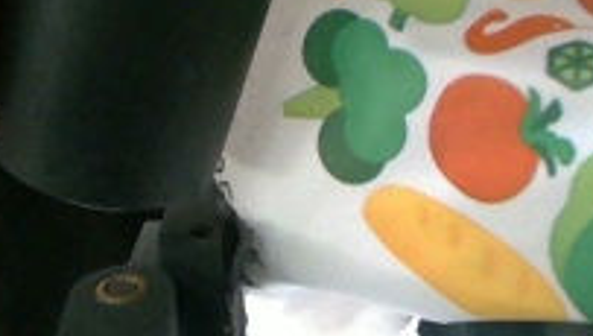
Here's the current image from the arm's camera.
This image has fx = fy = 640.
[request] Along the viewing direction, how far away is the point at 530,63?
[A] 7.1 cm
[B] 15.0 cm
[reply] A
[request] Along the viewing direction, how far away is the flat white packet located at 591,92?
[A] 16.7 cm
[B] 10.7 cm
[C] 6.8 cm
[reply] C
[request] Along the viewing direction, how far away is the point at 465,117?
[A] 12.8 cm
[B] 4.2 cm
[C] 7.3 cm
[reply] C
[request] Along the viewing direction, how far away is the point at 586,191?
[A] 3.6 cm
[B] 1.9 cm
[C] 6.8 cm
[reply] C
[request] Along the viewing direction, how far away is the point at 465,211?
[A] 7.4 cm
[B] 13.4 cm
[reply] A
